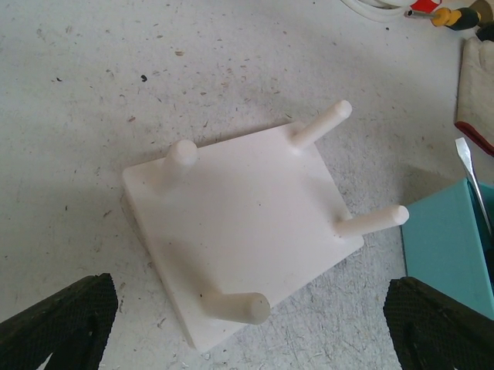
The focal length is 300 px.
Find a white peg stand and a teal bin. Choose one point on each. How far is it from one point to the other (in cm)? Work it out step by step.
White peg stand: at (242, 216), depth ≈ 20.9 cm
Teal bin: at (446, 240), depth ≈ 24.9 cm
Difference across the image ≈ 17.1 cm
Depth difference = 24.9 − 20.9 = 4.0 cm
Total distance = √(difference across the image² + depth difference²) = √(17.1² + 4.0²) = 17.6 cm
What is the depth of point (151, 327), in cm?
17.8
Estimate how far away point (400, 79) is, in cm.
39.2
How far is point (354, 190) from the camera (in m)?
0.29
